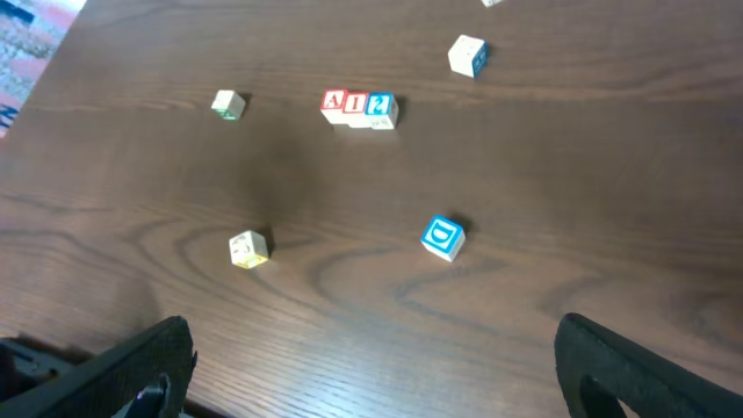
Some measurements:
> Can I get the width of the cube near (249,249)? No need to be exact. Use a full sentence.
The cube near (249,249) has a width of 4 centimeters.
